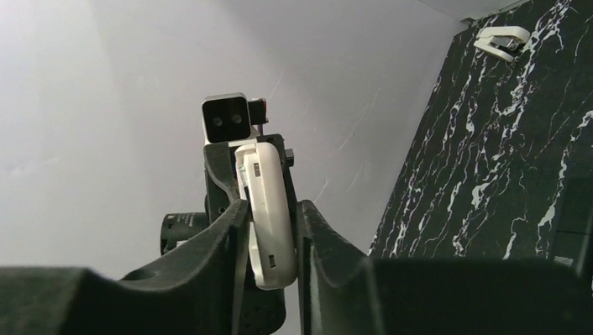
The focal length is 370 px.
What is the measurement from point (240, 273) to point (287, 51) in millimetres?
688

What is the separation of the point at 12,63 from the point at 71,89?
0.367 ft

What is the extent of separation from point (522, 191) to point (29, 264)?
0.855 m

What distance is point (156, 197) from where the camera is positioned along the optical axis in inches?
28.71

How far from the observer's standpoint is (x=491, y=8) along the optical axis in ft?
2.378

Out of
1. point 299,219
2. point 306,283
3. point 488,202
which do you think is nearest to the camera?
point 306,283

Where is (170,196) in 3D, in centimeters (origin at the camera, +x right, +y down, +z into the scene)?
(-25.4, 5.8, 73.3)

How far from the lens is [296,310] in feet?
2.653

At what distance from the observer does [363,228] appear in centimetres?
81.7

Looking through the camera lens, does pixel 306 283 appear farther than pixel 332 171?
No

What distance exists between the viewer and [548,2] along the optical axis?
567 millimetres

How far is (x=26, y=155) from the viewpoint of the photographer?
0.679 meters

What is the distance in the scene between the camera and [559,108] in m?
0.472

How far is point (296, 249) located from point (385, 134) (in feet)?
2.352

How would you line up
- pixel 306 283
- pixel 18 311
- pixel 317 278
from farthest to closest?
pixel 306 283 > pixel 317 278 > pixel 18 311

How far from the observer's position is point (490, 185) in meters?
0.533

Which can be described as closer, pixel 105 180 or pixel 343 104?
pixel 105 180

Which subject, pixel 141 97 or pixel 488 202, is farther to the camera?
pixel 141 97

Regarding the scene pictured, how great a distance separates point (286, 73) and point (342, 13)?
0.587 feet

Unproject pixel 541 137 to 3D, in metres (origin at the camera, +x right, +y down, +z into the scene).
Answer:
(0.324, -0.040, 0.482)

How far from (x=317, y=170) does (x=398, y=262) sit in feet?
2.474

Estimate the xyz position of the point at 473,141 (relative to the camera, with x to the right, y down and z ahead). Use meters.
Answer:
(0.295, -0.043, 0.610)

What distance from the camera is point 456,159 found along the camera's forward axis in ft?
2.076
